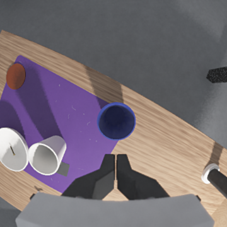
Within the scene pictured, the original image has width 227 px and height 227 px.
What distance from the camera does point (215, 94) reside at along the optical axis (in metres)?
1.293

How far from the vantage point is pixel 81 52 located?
3.940ft

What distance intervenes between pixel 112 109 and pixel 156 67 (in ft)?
3.355

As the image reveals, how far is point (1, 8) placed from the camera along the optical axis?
104.9 centimetres

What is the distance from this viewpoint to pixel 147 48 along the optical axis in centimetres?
121.1

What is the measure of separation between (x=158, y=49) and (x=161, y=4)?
0.576m

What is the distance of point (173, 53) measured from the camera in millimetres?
1223

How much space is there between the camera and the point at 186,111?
1.310m

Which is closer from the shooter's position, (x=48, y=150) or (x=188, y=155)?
(x=48, y=150)

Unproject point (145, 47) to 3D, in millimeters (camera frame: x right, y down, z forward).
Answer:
(308, -630, 1210)

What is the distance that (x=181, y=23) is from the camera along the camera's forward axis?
1173 millimetres

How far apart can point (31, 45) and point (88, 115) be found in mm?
309

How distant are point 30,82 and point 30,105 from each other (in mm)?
74

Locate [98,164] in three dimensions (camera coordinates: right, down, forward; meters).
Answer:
(-0.051, 0.168, 0.435)

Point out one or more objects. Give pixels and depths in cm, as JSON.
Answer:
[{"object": "coaster", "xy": [16, 76], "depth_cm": 38.2}, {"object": "cup", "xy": [116, 121], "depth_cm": 41.2}, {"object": "bowl", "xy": [6, 152], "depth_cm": 40.6}]

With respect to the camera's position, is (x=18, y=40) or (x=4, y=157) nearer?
(x=18, y=40)

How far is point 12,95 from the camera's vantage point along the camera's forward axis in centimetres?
39.4
